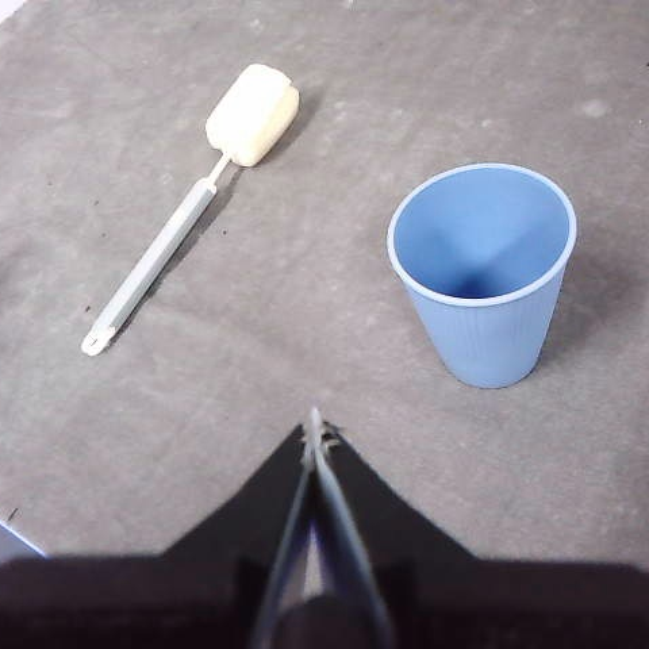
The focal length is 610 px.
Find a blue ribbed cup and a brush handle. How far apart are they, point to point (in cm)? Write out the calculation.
Blue ribbed cup: pixel (483, 235), depth: about 32.1 cm
Brush handle: pixel (116, 311), depth: about 45.5 cm
Difference in the image plane: about 23.9 cm
Depth difference = 45.5 - 32.1 = 13.4 cm
Straight-line distance = sqrt(difference in the image plane^2 + depth difference^2) = sqrt(23.9^2 + 13.4^2) = 27.4 cm
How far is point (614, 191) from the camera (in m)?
0.397
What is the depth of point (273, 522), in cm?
8.8
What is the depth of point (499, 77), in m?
0.487
